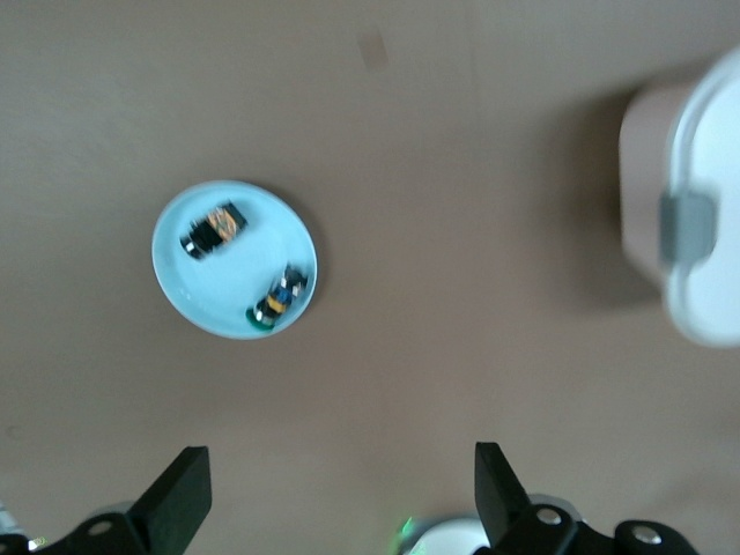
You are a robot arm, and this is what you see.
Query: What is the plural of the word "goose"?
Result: The plural of "goose" is "geese".
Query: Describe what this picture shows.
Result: Seen from above, a light blue plate holding two small dark figures sits on a brownish-grey surface, with a lidded container at the right and black gripper fingers along the bottom edge.
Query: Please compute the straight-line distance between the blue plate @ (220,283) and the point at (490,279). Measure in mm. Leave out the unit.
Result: 320
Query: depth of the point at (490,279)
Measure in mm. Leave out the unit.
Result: 528
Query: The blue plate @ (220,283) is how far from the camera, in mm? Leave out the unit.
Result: 531
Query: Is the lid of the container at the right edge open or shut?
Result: The lid is shut.
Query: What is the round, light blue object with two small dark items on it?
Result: It is a plate.
